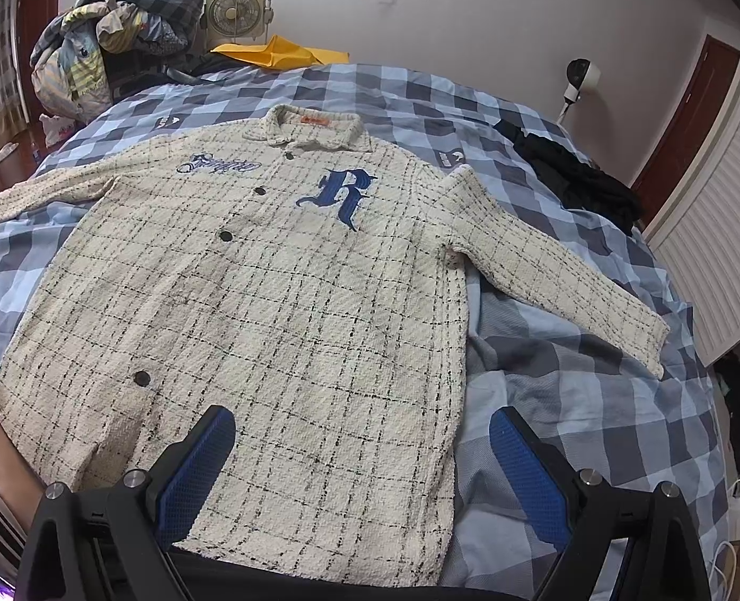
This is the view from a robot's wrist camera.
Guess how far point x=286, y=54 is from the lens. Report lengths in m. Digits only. 0.775
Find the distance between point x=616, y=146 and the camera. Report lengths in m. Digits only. 1.843
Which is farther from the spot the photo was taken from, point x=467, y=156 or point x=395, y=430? point x=467, y=156
